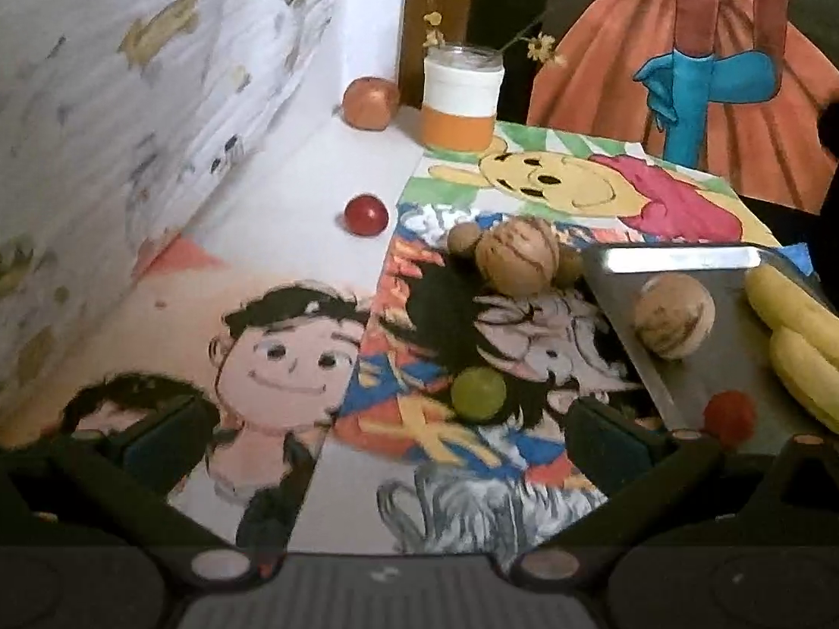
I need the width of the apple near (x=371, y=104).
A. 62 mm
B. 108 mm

A. 62 mm

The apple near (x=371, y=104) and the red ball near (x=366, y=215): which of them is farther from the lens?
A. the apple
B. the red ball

A. the apple

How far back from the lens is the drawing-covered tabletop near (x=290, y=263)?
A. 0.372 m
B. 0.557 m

A. 0.372 m

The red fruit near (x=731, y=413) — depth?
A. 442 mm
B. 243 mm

B. 243 mm

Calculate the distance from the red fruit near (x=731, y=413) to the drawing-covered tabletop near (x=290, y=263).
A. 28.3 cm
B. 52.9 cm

A. 28.3 cm

